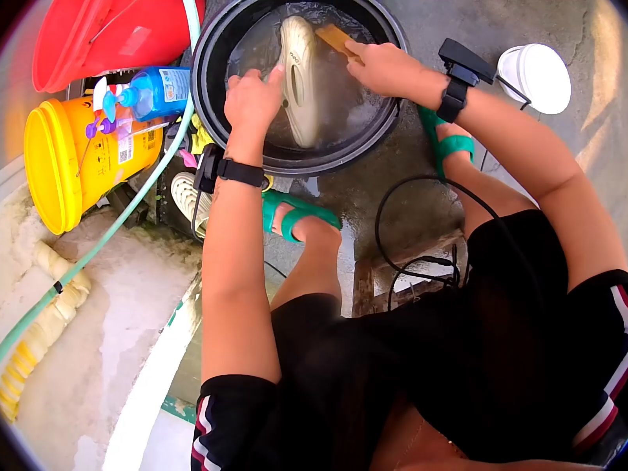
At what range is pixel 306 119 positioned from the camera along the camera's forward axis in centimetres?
40.7

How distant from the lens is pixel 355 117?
0.413 m

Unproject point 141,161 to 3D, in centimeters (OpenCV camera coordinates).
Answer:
(-48.7, -20.4, 52.9)

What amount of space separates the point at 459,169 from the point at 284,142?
0.376 metres

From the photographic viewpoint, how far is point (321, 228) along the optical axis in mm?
603

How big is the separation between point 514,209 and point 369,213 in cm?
44.8

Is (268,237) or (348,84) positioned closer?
(348,84)

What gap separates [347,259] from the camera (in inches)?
30.70

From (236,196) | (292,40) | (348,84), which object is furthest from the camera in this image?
(348,84)

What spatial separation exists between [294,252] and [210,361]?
0.546 meters

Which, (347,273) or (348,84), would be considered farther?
(347,273)

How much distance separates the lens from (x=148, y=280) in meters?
0.551

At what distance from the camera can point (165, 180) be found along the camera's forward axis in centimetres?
68.0

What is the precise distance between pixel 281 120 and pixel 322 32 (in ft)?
0.674

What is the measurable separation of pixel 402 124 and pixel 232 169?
45.1 cm

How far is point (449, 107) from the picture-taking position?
204 mm

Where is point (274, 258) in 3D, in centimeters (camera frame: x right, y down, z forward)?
(-12.9, 7.4, 78.6)

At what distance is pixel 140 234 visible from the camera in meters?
0.681

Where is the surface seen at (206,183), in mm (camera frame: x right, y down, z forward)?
(-149, -71, 304)

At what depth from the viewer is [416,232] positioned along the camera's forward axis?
2.290ft

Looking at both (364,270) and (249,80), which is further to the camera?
(364,270)

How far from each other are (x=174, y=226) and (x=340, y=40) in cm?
75.0

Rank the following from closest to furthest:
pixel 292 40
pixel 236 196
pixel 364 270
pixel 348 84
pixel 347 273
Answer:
pixel 236 196 → pixel 292 40 → pixel 348 84 → pixel 364 270 → pixel 347 273
